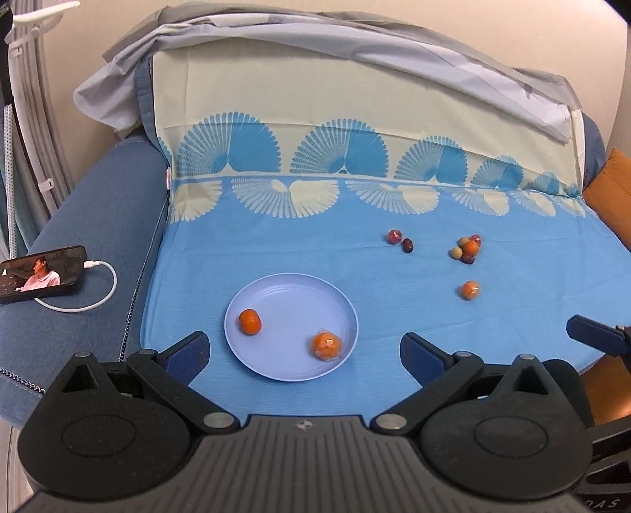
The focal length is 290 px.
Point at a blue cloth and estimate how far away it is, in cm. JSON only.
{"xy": [114, 212], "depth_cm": 41.8}
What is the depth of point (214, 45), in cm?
52.8
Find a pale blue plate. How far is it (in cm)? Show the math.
Position in the image: (294, 307)
Endpoints: (224, 327), (358, 327)
Apparent size = 358 - 224 = 134 px
Actual size ≈ 20.0 cm
Distance = focal length * actual size / apparent size = 290 * 20.0 / 134 = 43.3 cm
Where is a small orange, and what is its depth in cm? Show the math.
Position in the image: (248, 317)
Endpoints: (246, 309), (254, 334)
Apparent size = sqrt((254 - 246)^2 + (334 - 309)^2) = 26 px
Actual size ≈ 3.8 cm
Distance = focal length * actual size / apparent size = 290 * 3.8 / 26 = 42.4 cm
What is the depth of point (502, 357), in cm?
40.9
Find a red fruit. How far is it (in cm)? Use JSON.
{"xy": [395, 236], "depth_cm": 60.9}
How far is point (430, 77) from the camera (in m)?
0.64
